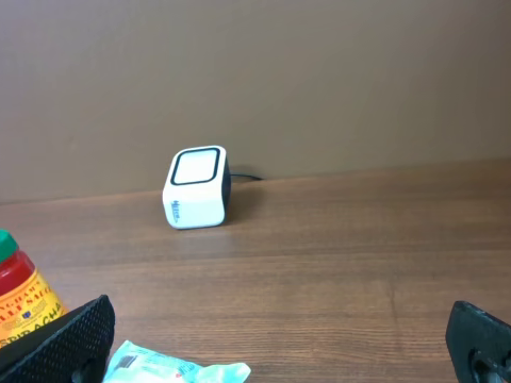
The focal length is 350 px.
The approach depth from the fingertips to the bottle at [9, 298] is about 10.9 cm.
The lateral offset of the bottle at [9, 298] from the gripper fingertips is 18.7 cm to the left.
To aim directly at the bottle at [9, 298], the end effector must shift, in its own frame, down.
